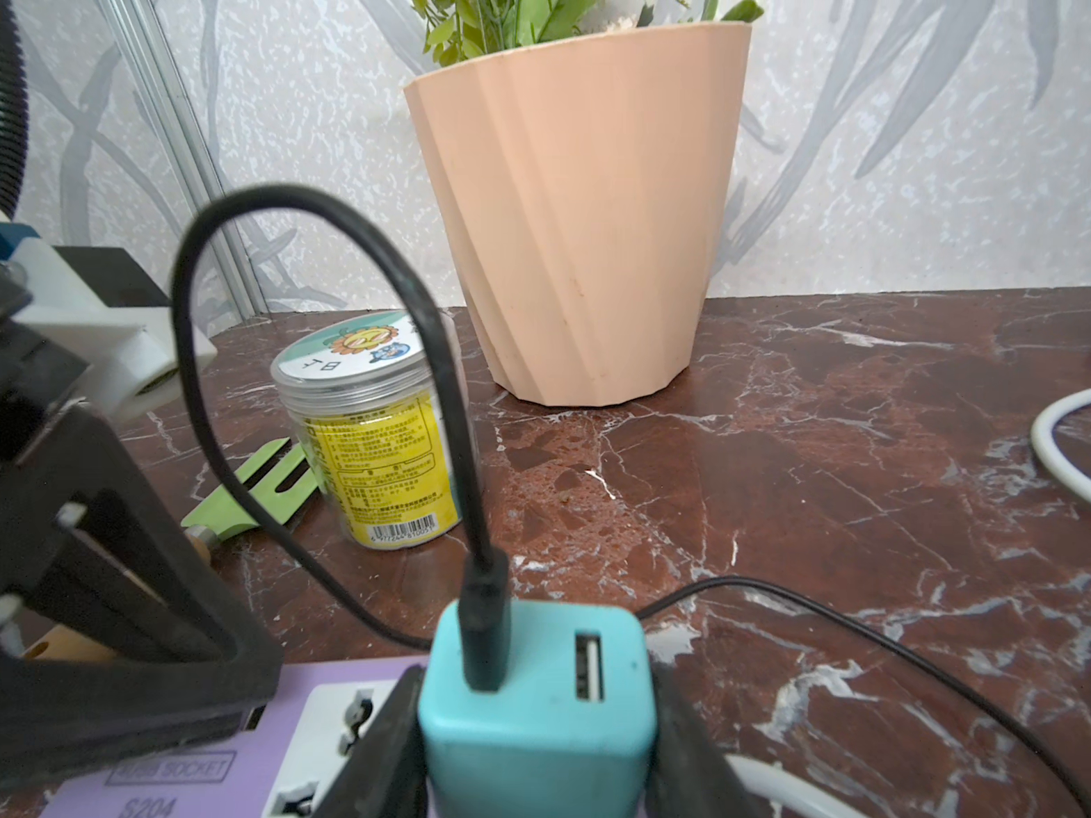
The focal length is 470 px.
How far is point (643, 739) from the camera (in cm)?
7.4
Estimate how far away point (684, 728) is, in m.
0.07
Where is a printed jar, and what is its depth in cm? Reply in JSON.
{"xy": [349, 374], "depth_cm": 18.7}
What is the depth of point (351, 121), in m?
0.52
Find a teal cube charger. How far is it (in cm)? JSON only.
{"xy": [539, 751], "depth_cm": 7.3}
